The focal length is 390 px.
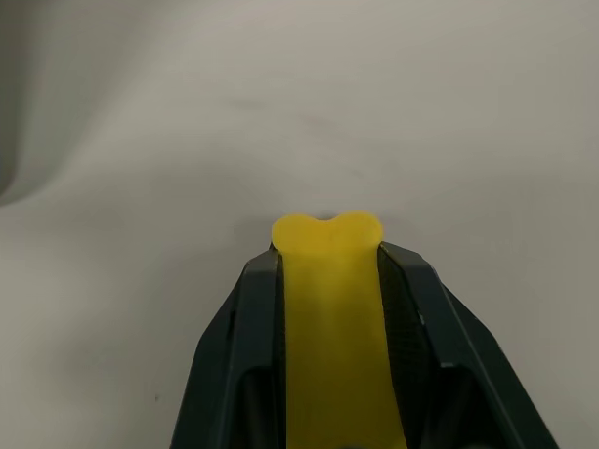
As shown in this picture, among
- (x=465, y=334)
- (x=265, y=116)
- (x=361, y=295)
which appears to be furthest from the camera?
(x=265, y=116)

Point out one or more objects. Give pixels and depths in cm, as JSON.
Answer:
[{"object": "eraser", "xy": [326, 284], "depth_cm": 9.1}]

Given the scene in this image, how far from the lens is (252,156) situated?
0.120 m

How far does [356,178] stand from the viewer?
12.1 centimetres

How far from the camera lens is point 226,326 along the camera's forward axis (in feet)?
0.222

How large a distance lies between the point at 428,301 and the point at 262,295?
3.0 cm

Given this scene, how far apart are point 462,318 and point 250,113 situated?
0.090 m

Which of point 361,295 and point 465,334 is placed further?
point 361,295

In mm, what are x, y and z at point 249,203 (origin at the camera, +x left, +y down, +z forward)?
(15, -6, 115)

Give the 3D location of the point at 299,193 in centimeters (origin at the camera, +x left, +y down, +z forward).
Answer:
(0.0, -0.9, 11.8)

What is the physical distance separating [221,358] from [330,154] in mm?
78

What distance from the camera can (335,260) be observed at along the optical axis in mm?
94

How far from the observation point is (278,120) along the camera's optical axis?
0.125 metres

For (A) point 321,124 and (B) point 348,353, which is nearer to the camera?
(B) point 348,353

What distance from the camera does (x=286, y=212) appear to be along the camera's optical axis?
0.378 ft

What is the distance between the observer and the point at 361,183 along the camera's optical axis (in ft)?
0.396

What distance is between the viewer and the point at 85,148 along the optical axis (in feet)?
0.379

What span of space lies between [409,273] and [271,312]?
0.095ft
